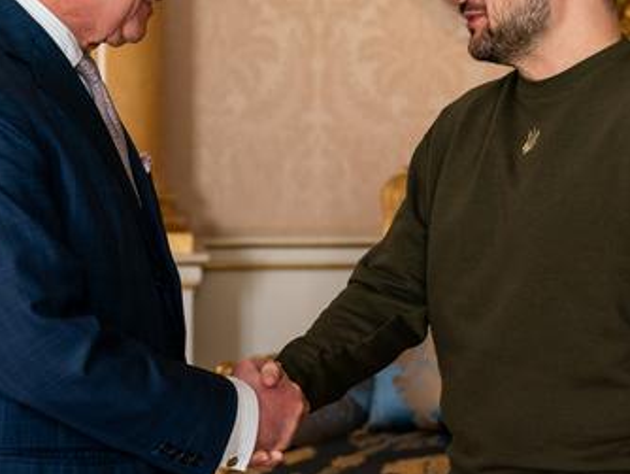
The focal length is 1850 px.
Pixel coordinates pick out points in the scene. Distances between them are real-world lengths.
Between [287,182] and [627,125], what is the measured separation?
3.40 metres

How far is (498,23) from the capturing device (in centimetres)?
230

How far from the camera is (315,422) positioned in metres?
4.47

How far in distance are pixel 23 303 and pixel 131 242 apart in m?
0.20

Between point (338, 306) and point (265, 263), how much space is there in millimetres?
2875

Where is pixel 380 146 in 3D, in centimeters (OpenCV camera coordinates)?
(20, -27, 554)

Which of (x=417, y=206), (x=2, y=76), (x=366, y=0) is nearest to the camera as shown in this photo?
(x=2, y=76)

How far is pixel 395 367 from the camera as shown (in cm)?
458

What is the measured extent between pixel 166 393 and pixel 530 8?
2.18 ft

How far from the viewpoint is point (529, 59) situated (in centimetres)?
232

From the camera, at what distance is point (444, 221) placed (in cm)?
238

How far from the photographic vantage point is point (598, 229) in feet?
7.19

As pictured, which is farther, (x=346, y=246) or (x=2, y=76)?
(x=346, y=246)

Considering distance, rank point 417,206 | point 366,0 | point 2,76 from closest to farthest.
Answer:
point 2,76, point 417,206, point 366,0

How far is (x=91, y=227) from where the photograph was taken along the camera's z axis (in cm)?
206

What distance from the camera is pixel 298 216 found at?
18.2 ft

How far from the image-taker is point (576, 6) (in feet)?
7.52

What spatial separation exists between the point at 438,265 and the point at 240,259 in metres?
3.20

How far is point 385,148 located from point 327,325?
114 inches

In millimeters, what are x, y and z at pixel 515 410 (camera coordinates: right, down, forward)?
(246, 213, 2261)

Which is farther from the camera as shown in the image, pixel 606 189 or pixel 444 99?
pixel 444 99

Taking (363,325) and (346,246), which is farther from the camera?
(346,246)

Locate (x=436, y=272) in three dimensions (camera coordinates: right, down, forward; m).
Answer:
(0.16, 0.05, 2.38)
